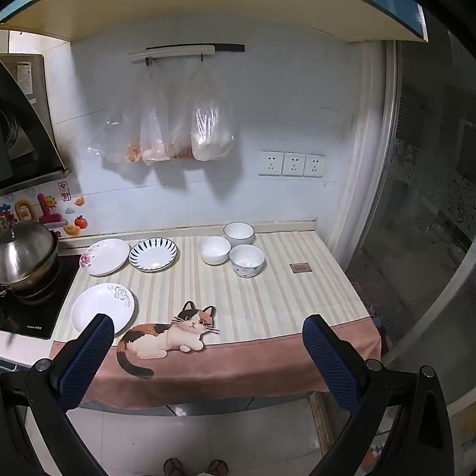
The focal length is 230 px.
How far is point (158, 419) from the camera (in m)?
0.974
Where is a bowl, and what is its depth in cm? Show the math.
Position in the image: (247, 258)
Edge pixels: (242, 244), (253, 276)
Apparent size = sqrt((253 - 242)^2 + (276 - 244)^2) = 34 px
Real size: about 11.5 cm
Distance from the camera = focal length * real size / apparent size = 230 * 11.5 / 34 = 77.8 cm
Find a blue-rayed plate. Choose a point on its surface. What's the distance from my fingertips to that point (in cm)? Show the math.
Where the fingertips would meet: pixel (210, 312), depth: about 12.9 cm
Blue-rayed plate: pixel (155, 253), depth: about 85.2 cm
Forward = object depth - fingertip depth = 85.2 - 12.9 = 72.3 cm
Right of the fingertips: about -20.3 cm
Down from the fingertips: about -2.0 cm
Straight-line distance = sqrt(forward^2 + right^2 + down^2) = sqrt(72.3^2 + (-20.3)^2 + (-2.0)^2) = 75.1 cm
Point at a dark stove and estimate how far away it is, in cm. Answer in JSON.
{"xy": [28, 320], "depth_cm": 57.9}
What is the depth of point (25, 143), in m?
0.514
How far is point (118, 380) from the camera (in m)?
0.479
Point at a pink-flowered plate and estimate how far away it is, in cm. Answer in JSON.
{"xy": [106, 257], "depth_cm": 84.5}
